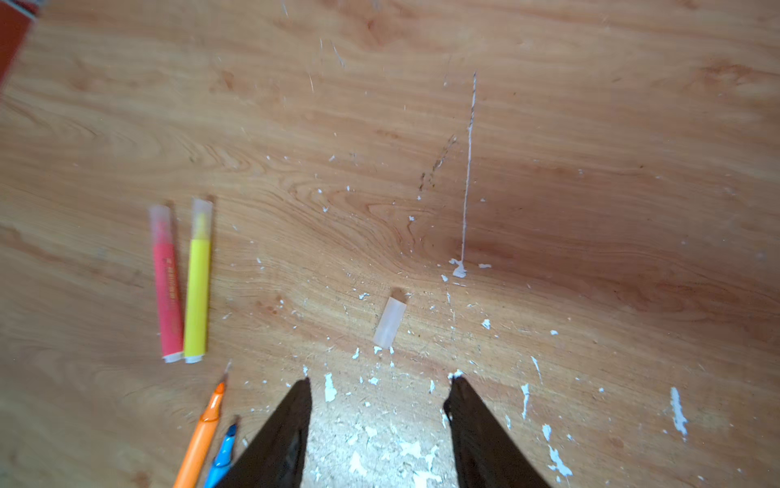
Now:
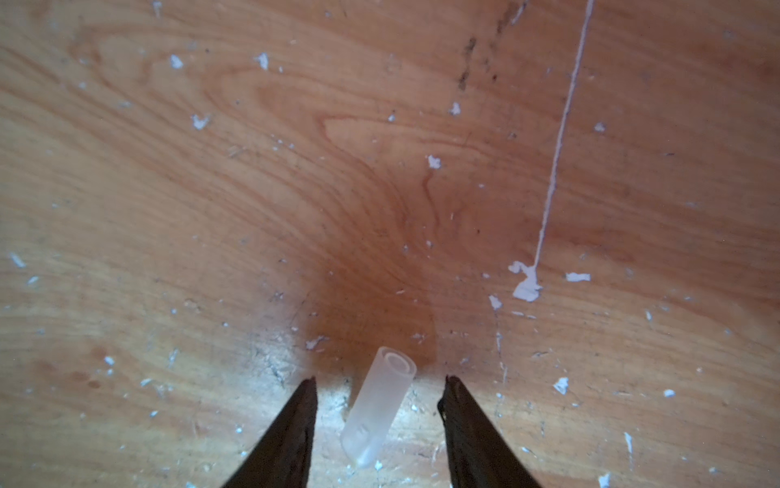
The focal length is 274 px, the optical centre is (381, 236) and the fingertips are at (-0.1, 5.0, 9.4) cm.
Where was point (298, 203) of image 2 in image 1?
[357, 236]
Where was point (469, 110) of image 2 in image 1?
[424, 198]
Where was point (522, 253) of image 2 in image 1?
[454, 255]
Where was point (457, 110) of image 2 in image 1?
[419, 198]
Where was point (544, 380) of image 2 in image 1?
[475, 320]
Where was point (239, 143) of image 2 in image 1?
[338, 215]
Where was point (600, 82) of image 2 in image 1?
[479, 183]
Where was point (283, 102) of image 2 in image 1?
[354, 200]
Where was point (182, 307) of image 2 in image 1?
[311, 279]
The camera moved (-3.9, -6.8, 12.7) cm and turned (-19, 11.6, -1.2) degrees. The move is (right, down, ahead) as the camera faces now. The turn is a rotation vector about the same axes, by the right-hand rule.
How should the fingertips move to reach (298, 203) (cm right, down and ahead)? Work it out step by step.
Match in image 1: (357, 236)
Lens distortion: small
With the camera's turn undone = (357, 236) rotated by (19, -11.6, 1.2) degrees = (297, 138)
Shift in y = 138 - 203 = -65 px
Pixels from centre = 138 - 236 = -98 px
Depth = (focal length * move down - pixels from centre * move ahead) / shift = (274 * (-6.8) - (-98) * 12.7) / (-65) = (-1863.2 - (-1244.6)) / (-65) = -618.6 / (-65) = 9.5 cm
Right of the camera = (x - centre x) * depth / focal length = (298 - 381) * 9.5 / 274 = -2.9 cm
Down from the camera = (y - centre y) * depth / focal length = (203 - 236) * 9.5 / 274 = -1.1 cm
Offset = (right, down, depth) - fingertips = (-2.9, -1.1, 9.5) - (-0.1, 5.0, 9.4) = (-2.8, -6.1, 0.1) cm
Would the fingertips close on that exact spot? no
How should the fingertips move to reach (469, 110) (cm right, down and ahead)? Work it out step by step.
Match in image 1: (424, 198)
Lens distortion: small
With the camera's turn undone = (424, 198) rotated by (19, -11.6, 1.2) degrees = (371, 98)
Shift in x = 371 - 469 = -98 px
Pixels from centre = 371 - 381 = -10 px
Depth = (focal length * move right - pixels from centre * move ahead) / shift = (274 * (-3.9) - (-10) * 12.7) / (-98) = (-1068.6 - (-127)) / (-98) = -941.6 / (-98) = 9.6 cm
Right of the camera: about 3.1 cm
Down from the camera: about -4.1 cm
Offset = (right, down, depth) - fingertips = (3.1, -4.1, 9.6) - (-0.1, 5.0, 9.4) = (3.2, -9.1, 0.2) cm
Would the fingertips close on that exact spot? no
